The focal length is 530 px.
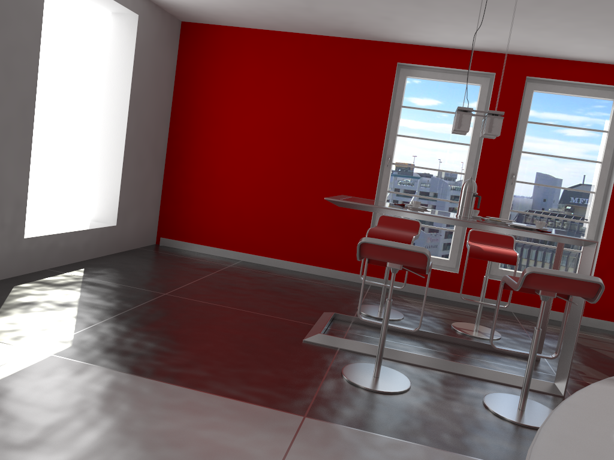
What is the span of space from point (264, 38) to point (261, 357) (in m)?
3.93

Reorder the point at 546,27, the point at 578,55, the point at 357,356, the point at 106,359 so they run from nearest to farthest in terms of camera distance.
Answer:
the point at 106,359 → the point at 357,356 → the point at 546,27 → the point at 578,55

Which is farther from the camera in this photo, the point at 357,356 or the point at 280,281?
the point at 280,281

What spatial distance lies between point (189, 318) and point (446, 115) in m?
3.51

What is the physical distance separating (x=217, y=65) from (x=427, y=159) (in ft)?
8.45

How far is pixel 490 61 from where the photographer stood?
5413 millimetres

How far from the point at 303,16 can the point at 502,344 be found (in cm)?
350

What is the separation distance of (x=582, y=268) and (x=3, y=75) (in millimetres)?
4083

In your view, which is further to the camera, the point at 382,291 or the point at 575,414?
the point at 382,291

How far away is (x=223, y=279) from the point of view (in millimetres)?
5103

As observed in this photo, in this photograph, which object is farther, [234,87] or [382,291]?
[234,87]

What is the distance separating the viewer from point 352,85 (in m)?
5.73

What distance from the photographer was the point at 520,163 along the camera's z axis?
5553 mm

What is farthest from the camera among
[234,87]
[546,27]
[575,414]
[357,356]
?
[234,87]

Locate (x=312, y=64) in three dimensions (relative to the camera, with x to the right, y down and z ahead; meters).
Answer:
(0.06, -1.81, 5.79)

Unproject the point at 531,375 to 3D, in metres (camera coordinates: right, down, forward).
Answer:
(1.26, 0.81, 2.98)

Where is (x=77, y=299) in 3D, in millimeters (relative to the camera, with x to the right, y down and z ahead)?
(-1655, 503, 3826)

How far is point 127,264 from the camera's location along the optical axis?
16.8 ft

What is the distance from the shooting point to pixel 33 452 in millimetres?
1969

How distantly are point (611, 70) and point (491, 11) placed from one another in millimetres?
1818

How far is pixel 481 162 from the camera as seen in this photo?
18.1 ft

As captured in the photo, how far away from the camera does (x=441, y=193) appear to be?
575 centimetres

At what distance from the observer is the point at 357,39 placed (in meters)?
5.67
